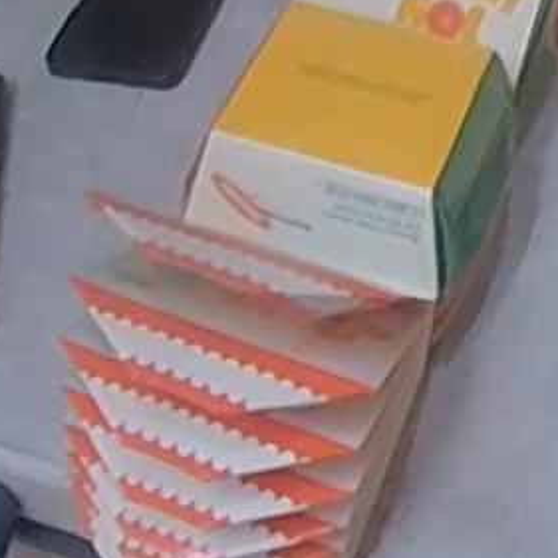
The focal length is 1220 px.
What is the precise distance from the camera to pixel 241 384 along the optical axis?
14.62 inches

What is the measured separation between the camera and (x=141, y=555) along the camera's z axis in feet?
1.383

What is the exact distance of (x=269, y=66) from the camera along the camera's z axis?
0.484 metres

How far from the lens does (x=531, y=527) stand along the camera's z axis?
0.466 meters

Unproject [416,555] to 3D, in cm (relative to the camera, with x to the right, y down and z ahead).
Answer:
(5.2, 10.4, 46.3)

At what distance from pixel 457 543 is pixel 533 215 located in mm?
173

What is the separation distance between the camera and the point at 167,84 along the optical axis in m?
0.653

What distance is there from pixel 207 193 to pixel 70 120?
17.5 centimetres

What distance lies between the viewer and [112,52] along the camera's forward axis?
2.174 ft

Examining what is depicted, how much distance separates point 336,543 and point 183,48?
33.6cm

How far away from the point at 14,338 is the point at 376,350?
19.6 centimetres

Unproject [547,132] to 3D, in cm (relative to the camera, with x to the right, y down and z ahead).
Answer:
(13.1, -7.2, 59.8)

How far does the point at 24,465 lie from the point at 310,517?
0.160m

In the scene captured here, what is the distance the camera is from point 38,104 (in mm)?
630

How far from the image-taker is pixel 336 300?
0.365m

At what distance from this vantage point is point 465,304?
537 mm

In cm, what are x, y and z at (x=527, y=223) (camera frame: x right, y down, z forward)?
(11.4, -2.6, 56.5)

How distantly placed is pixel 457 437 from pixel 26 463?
0.587ft
